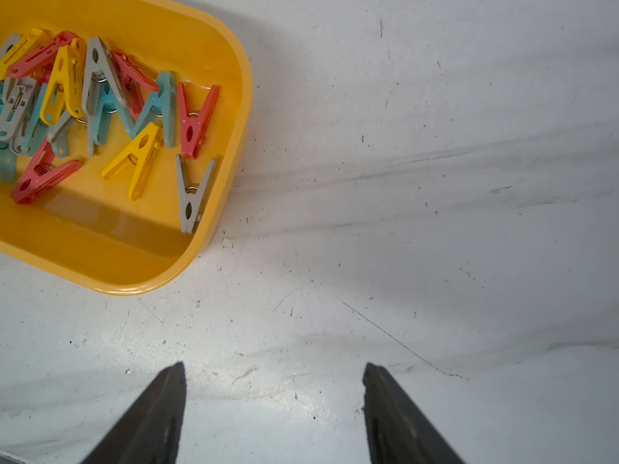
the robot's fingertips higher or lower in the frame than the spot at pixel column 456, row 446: higher
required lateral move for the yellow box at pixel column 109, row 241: left
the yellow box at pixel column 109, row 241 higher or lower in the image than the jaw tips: higher
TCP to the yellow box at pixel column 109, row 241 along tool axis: 0.135 metres
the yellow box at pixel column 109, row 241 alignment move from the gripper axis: 0.130 metres to the left; 0.036 metres down
